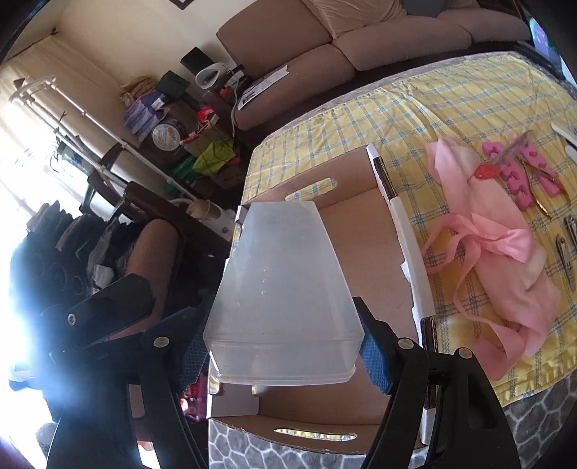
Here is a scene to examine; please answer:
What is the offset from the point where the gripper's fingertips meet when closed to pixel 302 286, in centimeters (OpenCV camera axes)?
(0.9, -1.2, -1.4)

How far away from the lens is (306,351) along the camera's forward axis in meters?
0.084

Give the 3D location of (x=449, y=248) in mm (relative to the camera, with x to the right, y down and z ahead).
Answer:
(137, 7, 145)

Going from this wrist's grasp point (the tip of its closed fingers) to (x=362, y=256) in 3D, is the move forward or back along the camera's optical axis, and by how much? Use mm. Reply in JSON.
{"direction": "forward", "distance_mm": 78}

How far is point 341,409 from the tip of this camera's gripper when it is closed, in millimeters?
116

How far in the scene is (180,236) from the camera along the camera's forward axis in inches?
30.38

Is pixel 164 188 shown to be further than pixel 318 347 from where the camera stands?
Yes

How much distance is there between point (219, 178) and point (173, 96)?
0.769 meters

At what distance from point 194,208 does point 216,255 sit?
29.8 cm

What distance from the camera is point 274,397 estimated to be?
180mm

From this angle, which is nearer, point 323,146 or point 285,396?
point 285,396

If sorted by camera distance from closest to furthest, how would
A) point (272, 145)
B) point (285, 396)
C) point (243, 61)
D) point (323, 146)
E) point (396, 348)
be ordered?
point (396, 348) → point (285, 396) → point (323, 146) → point (272, 145) → point (243, 61)

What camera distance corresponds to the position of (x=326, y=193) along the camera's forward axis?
251 mm

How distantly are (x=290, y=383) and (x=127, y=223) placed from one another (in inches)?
35.72

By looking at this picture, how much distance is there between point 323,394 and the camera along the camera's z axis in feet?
0.518

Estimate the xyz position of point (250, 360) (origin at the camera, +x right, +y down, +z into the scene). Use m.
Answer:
(-0.014, 0.053, 0.086)

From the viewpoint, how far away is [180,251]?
755 mm

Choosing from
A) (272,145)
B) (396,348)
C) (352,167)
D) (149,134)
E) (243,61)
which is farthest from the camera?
(149,134)

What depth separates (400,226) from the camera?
134 mm

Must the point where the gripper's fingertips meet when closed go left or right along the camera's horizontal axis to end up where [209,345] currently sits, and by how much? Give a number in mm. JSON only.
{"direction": "left", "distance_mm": 33}

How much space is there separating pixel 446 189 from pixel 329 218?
13.7cm

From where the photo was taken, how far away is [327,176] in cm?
23.4

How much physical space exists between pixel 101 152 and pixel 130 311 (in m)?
1.563

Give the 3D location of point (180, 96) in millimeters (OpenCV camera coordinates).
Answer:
(-753, -1049, 1253)

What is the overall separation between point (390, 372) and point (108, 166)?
1.297 m

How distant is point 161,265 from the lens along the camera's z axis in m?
0.656

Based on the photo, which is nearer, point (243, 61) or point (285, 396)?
point (285, 396)
